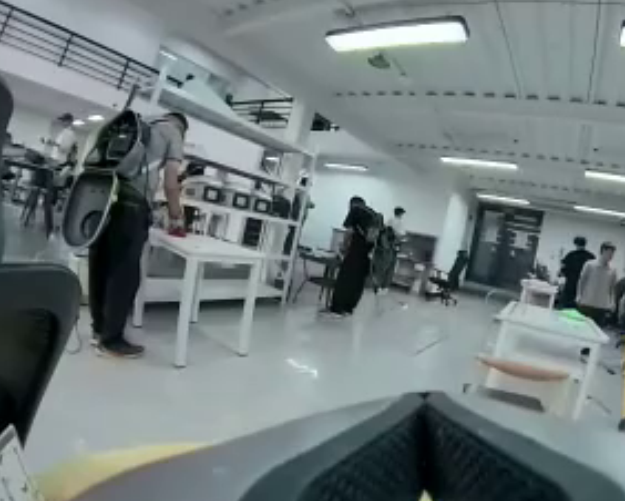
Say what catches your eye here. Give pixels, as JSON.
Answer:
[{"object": "wooden table", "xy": [120, 462]}]

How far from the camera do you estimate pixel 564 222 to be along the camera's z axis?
3.560 m

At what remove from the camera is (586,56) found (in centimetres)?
185.9

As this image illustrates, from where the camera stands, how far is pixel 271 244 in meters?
4.115

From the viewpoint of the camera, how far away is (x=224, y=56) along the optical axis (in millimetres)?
3311

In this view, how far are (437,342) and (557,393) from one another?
6.830 feet

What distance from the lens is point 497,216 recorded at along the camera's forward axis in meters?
3.922

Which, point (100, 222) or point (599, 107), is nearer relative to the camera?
point (100, 222)

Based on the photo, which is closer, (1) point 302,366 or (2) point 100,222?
(2) point 100,222

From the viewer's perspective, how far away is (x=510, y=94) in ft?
9.656

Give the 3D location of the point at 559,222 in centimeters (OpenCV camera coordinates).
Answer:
(321.7, -34.7, 359.4)

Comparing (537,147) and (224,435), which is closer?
(224,435)

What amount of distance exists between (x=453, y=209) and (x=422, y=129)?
1211 mm

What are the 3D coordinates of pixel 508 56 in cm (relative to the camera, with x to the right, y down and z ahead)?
(164.8, -175.4, 232.9)

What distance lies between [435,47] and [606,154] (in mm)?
2810

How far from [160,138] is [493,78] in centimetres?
301.6

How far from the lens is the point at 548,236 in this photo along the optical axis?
3.669 metres

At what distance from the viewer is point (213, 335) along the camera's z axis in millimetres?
2725
